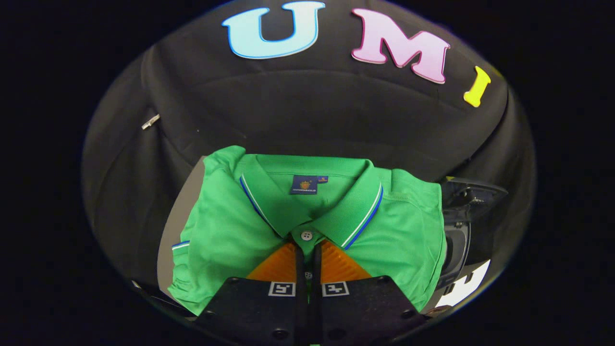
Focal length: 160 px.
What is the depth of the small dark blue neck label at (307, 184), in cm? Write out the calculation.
Real size ≈ 2.9 cm
Edges: (292, 184), (317, 185)
Apparent size = √((317 - 292)² + (185 - 184)²) = 25 px
Distance = focal length × real size / apparent size = 160 × 2.9 / 25 = 18.6 cm
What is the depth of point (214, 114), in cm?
53.2
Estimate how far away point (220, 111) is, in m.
0.522
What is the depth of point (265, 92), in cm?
46.5
